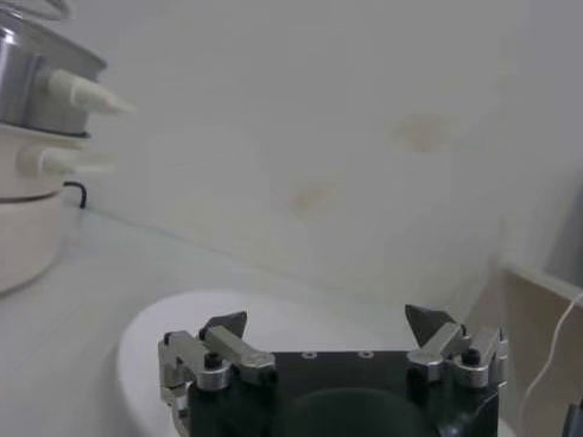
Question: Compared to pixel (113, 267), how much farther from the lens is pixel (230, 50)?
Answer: Approx. 180 mm

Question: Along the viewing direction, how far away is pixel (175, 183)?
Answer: Approx. 681 mm

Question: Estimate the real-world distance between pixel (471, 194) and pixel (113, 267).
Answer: Approx. 608 mm

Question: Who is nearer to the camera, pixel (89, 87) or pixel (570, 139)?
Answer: Pixel (89, 87)

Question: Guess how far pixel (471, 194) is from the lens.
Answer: Approx. 713 mm

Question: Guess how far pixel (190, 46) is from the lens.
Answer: Approx. 669 mm

